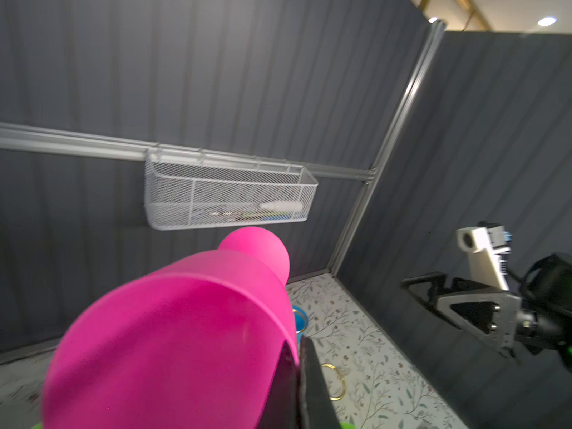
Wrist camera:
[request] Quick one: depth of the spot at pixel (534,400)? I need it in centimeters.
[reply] 59.2 cm
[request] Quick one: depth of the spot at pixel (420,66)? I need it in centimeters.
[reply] 77.8 cm
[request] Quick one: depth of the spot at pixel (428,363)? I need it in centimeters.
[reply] 80.9 cm
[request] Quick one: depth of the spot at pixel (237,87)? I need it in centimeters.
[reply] 53.1 cm
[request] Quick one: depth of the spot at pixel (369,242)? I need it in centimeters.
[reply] 98.7 cm
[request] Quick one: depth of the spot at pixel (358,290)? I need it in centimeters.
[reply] 104.4 cm
